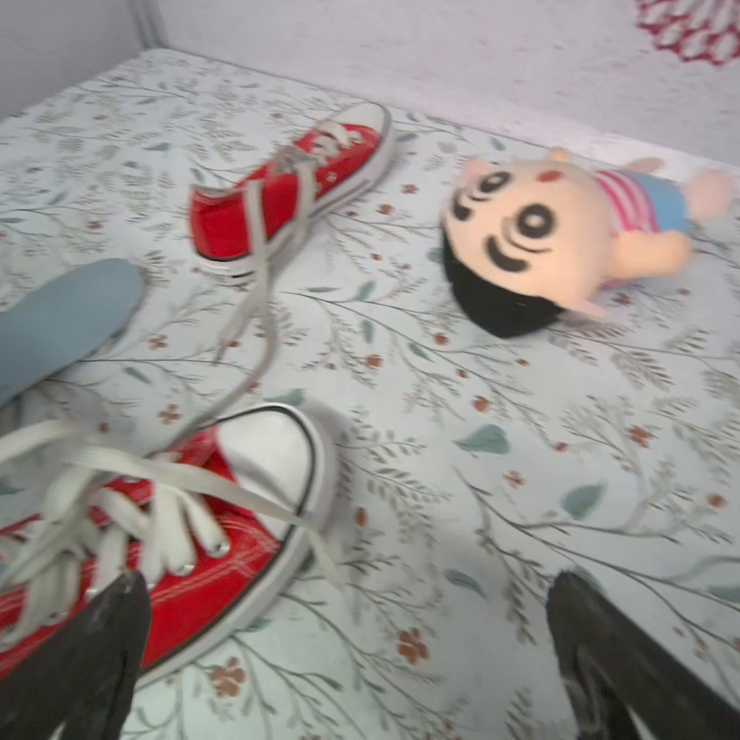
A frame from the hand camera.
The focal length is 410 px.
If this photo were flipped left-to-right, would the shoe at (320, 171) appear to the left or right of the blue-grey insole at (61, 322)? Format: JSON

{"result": "left"}

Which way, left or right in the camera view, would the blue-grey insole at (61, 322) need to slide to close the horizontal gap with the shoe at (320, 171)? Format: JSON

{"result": "right"}

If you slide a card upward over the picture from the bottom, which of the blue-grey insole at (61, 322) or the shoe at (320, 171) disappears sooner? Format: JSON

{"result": "the blue-grey insole"}

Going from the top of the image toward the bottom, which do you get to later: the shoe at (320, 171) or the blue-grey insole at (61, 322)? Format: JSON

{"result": "the blue-grey insole"}

